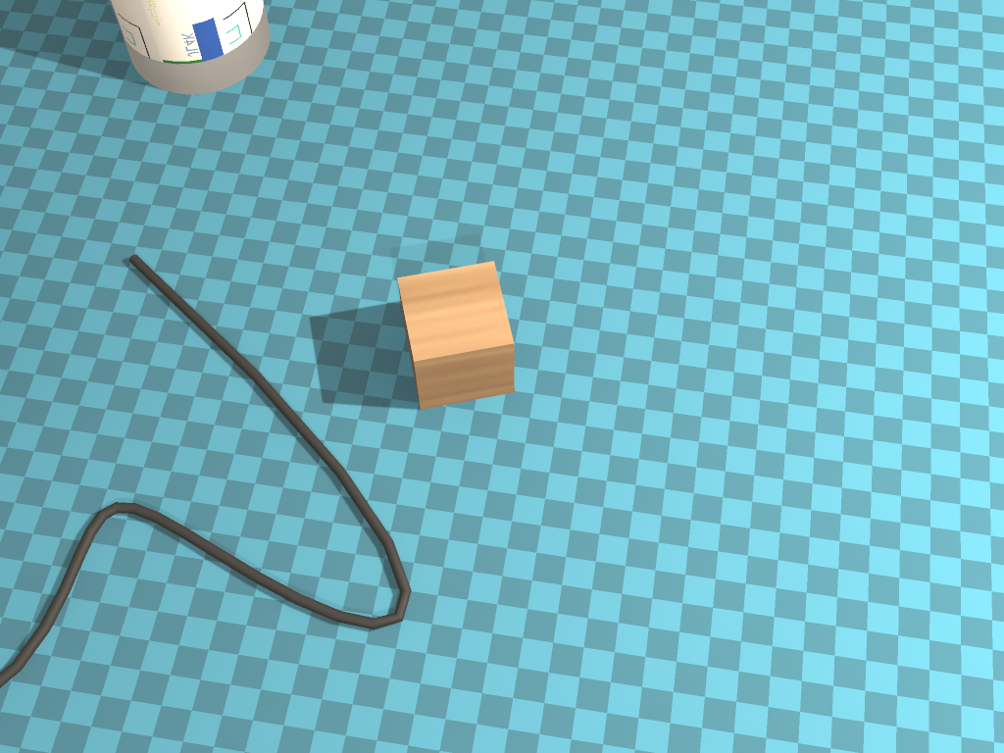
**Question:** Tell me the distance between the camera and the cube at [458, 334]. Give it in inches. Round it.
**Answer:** Approximately 15 inches.

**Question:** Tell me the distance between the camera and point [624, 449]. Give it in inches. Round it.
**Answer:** Approximately 15 inches.

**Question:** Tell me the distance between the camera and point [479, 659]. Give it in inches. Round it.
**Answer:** Approximately 14 inches.

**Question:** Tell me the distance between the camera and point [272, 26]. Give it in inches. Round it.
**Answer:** Approximately 18 inches.

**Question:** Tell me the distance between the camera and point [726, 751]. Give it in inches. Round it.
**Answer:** Approximately 14 inches.

